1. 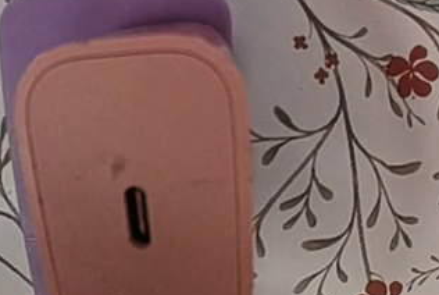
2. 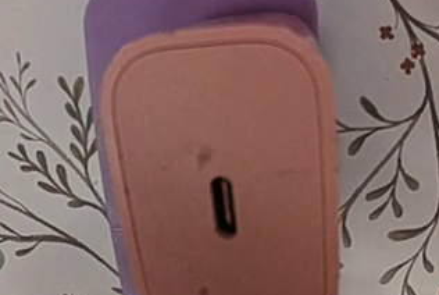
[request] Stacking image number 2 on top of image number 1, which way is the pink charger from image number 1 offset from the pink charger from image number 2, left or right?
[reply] left
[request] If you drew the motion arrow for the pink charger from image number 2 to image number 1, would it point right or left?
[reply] left
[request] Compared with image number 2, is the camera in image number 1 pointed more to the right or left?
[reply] right
